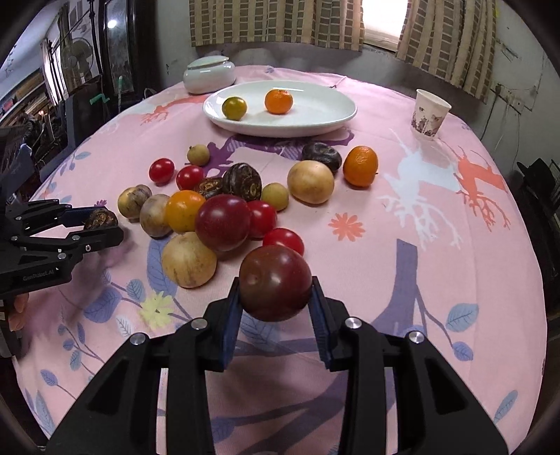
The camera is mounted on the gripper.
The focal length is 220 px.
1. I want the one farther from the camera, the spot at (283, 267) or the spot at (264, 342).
The spot at (264, 342)
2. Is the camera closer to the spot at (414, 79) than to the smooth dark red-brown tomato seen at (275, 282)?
No
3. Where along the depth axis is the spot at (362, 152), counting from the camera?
201 millimeters
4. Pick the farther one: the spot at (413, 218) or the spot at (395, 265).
The spot at (413, 218)
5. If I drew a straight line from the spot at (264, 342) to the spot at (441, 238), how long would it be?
195 millimeters
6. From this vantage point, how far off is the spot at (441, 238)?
174 millimeters
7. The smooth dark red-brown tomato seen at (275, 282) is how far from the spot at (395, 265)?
122 millimeters
